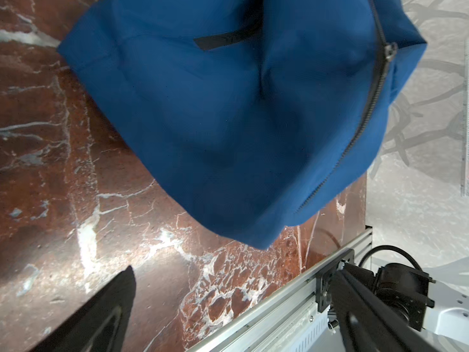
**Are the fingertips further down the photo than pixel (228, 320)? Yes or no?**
No.

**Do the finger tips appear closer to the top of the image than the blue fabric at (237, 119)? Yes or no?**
No.

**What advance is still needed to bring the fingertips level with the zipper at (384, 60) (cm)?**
Around 6.7 centimeters to go.

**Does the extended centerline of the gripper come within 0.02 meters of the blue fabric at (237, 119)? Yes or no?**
no

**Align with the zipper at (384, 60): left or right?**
Easy: right.

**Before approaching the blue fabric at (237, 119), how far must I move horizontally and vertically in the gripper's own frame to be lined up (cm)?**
Move 0.5 centimeters to the right and 4.4 centimeters up.

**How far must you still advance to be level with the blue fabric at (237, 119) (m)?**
Approx. 0.083 meters.

